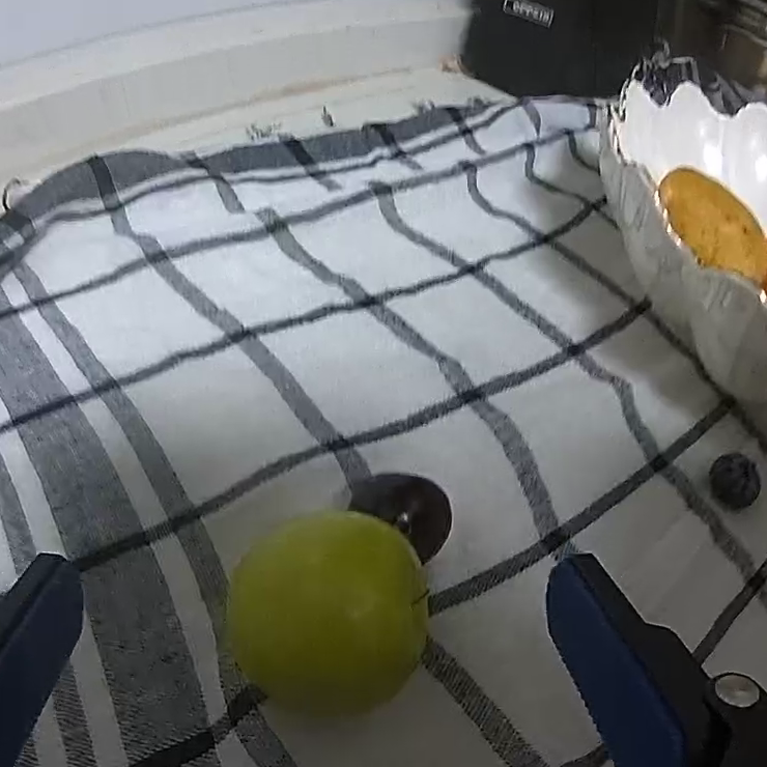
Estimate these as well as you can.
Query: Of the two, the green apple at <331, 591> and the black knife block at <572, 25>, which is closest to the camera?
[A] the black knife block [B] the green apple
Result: B
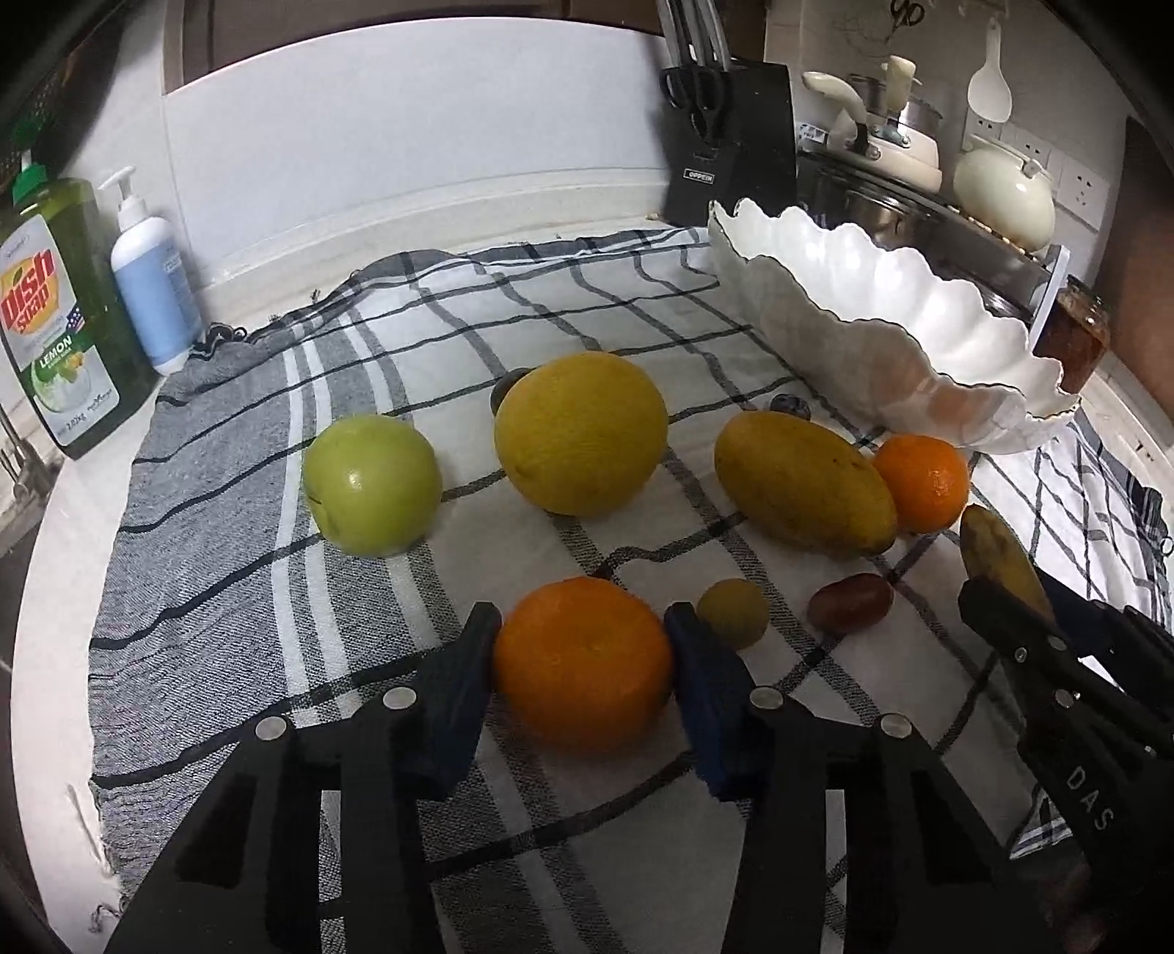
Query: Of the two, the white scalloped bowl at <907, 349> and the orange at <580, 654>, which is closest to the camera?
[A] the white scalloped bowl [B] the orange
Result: B
